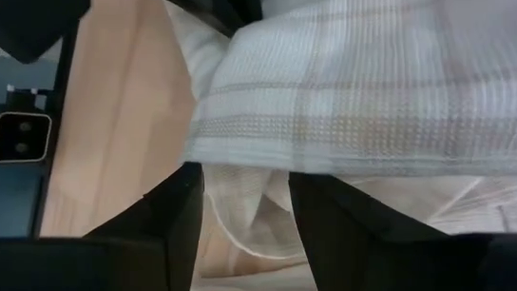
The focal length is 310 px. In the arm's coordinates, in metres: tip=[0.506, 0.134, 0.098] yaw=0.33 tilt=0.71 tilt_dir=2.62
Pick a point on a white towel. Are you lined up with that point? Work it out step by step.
White towel: at (243, 213)
Spot straight below the gripper: (315, 173)
Offset right in the image ≈ -0.022 m
Offset up in the image ≈ -0.019 m
Image right, in the arm's axes = (cos(yaw), sin(yaw)) = (cos(0.33), sin(0.33)) = (0.946, 0.324)
Image up, in the arm's axes = (-sin(yaw), cos(yaw)) = (-0.324, 0.946)
Move = offset right × image right + offset up × image up = -0.022 × (0.946, 0.324) + (-0.019) × (-0.324, 0.946) = (-0.015, -0.025) m
New position = tip + move = (0.506, 0.134) + (-0.015, -0.025) = (0.491, 0.109) m
Length of the move = √((-0.015)² + (-0.025)²) = 0.029 m
Lined up (within 0.02 m)? 0.029 ≥ 0.02, so no
